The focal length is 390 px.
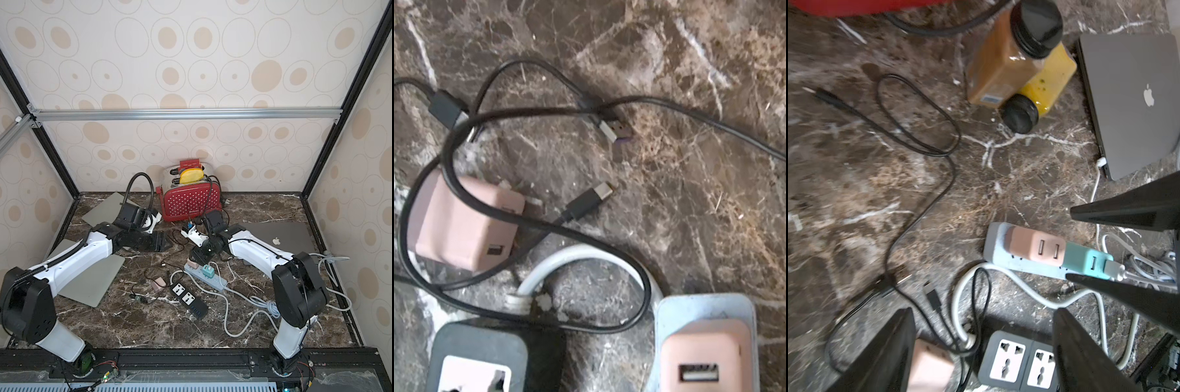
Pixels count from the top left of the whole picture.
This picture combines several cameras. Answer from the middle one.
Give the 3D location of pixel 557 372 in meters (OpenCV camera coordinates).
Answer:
(-0.014, 0.083, 0.207)

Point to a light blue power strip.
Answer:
(704, 310)

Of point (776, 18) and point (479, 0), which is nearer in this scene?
point (776, 18)

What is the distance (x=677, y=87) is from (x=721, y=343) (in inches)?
5.40

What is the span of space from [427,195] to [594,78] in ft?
0.328

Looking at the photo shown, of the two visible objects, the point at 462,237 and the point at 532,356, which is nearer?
the point at 532,356

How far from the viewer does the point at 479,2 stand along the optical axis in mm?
271

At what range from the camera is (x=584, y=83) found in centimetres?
23.3

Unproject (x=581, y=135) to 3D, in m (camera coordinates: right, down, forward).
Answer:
(-0.002, -0.030, 0.228)

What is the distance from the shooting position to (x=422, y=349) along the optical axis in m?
0.247

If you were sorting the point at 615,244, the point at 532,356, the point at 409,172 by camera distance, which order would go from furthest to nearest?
the point at 409,172 > the point at 615,244 > the point at 532,356

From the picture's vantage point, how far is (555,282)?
22.0cm

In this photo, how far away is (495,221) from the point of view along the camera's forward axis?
0.216 metres

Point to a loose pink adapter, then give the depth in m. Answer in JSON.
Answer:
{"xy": [467, 225], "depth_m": 0.215}

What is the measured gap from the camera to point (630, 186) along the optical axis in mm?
211

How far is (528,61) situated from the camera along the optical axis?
24.7cm

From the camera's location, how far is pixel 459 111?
25.3 centimetres

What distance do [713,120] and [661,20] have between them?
6.3 centimetres

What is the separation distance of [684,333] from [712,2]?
0.170 metres
